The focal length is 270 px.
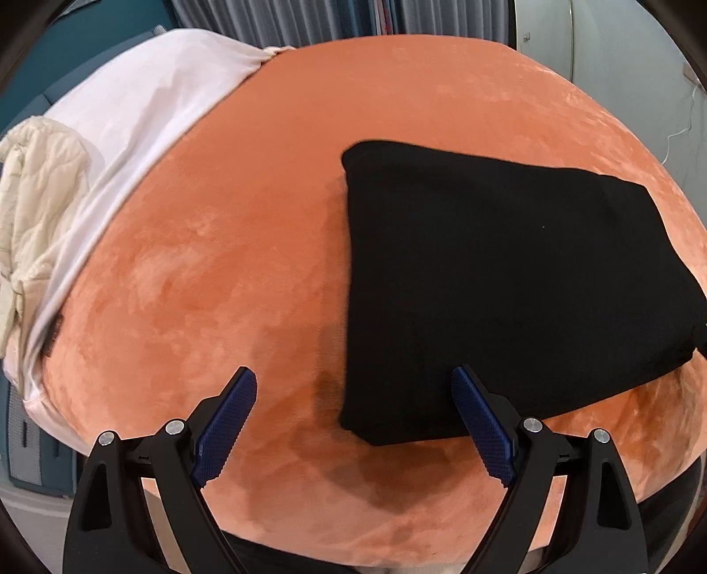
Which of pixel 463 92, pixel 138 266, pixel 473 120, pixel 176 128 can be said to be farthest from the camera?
pixel 176 128

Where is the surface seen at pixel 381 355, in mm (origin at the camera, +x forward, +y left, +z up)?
(149, -15, -31)

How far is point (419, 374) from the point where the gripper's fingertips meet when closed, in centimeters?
3.5

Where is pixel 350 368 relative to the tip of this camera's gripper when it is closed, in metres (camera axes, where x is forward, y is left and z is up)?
(0.025, 0.002, -0.005)

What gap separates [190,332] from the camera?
0.199 m

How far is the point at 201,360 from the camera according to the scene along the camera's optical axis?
0.606ft

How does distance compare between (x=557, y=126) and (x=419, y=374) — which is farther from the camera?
(x=557, y=126)

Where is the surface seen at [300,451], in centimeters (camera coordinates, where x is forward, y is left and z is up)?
(14.4, 3.2, -9.1)

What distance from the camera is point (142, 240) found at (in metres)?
0.291

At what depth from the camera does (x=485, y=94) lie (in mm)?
357

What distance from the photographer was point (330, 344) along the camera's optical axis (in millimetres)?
177

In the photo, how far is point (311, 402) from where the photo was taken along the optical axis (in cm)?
15.9

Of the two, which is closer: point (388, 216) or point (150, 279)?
point (388, 216)

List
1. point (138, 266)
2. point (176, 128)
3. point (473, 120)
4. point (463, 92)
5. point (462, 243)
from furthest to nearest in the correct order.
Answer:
point (176, 128) → point (463, 92) → point (473, 120) → point (138, 266) → point (462, 243)

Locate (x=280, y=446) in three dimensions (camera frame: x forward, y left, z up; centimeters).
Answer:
(14.7, 4.5, -9.0)

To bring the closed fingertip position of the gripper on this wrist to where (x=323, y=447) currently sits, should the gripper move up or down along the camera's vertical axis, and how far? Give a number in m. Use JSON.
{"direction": "down", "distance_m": 0.052}

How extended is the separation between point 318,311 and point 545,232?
17.4cm

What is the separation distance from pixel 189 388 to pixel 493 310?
0.706 ft

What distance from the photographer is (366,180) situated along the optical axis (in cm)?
21.0

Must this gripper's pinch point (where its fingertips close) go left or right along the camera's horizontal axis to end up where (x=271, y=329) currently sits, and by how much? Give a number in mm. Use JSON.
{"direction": "left", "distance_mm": 58}

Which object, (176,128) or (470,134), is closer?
(470,134)

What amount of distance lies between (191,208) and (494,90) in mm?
569

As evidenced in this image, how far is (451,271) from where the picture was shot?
0.523ft

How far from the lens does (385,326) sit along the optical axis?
0.155 metres

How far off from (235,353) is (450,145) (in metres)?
0.307

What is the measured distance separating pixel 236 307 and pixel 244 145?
310 millimetres

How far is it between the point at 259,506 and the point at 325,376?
98 mm
